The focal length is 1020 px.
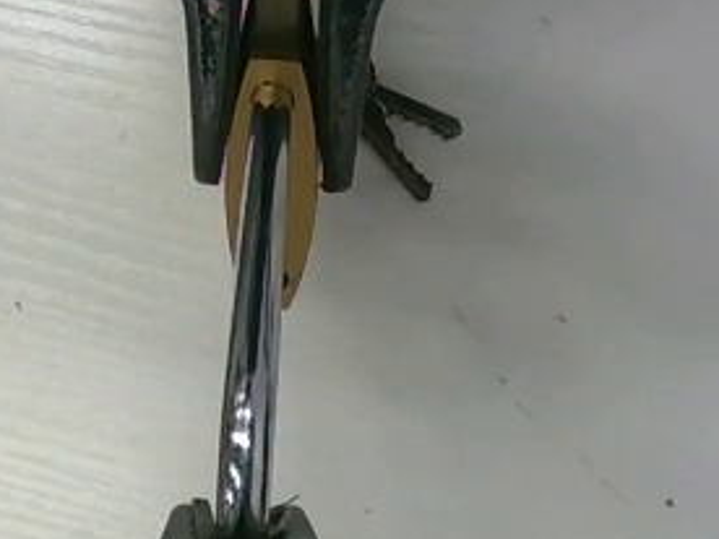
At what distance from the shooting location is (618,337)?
253 mm

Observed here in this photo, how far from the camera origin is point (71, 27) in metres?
0.242

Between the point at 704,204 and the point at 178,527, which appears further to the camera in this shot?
the point at 704,204

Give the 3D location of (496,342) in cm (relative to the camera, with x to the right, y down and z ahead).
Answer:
(3.2, 1.8, 24.9)

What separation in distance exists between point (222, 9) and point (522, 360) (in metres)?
0.123

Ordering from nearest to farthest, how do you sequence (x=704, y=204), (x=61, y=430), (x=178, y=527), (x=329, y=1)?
1. (x=178, y=527)
2. (x=329, y=1)
3. (x=61, y=430)
4. (x=704, y=204)

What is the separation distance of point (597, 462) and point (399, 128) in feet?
0.306

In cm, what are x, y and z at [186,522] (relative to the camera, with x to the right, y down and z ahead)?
(-2.3, 3.3, 12.8)

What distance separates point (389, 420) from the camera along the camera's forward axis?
244 mm

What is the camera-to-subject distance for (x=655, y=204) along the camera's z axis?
0.256 meters

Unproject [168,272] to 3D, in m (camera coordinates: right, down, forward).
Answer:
(-0.046, 0.001, 0.241)

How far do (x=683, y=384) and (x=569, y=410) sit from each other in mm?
29

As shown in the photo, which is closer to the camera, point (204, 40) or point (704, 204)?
point (204, 40)

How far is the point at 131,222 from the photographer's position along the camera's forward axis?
0.789 ft

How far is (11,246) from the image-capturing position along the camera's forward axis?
237mm

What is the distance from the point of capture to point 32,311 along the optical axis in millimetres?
236

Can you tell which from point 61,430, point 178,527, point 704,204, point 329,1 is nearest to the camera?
point 178,527

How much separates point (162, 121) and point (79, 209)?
0.029 metres

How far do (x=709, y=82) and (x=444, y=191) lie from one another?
6.9 cm

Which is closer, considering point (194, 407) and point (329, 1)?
point (329, 1)

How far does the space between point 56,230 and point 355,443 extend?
87mm

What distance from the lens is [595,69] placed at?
0.257 meters

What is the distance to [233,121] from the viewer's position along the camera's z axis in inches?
6.85
